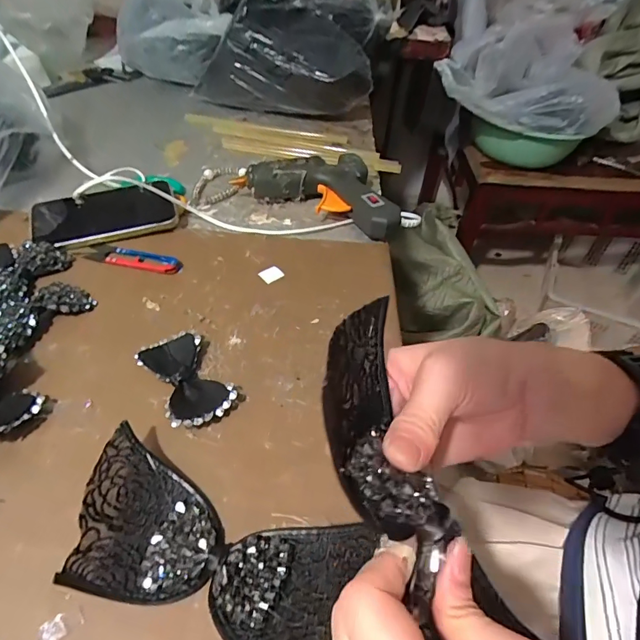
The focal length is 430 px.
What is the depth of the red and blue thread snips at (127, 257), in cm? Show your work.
Edge pixels: (79, 249), (182, 267)
True size ≈ 11.4 cm
Size in pixels = √((182 - 79)² + (267 - 249)²) = 105 px
Depth = focal length · true size / size in pixels = 430 · 11.4 / 105 = 46.7 cm
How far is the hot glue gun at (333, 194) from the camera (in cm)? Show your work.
Edge pixels: (252, 164), (420, 223)
True size ≈ 23.0 cm
Size in pixels = √((420 - 252)² + (223 - 164)²) = 178 px
Depth = focal length · true size / size in pixels = 430 · 23.0 / 178 = 55.6 cm
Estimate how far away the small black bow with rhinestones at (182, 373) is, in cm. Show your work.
Edge pixels: (167, 340), (213, 421)
True size ≈ 7.9 cm
Size in pixels = √((213 - 167)² + (421 - 340)²) = 93 px
Depth = focal length · true size / size in pixels = 430 · 7.9 / 93 = 36.5 cm
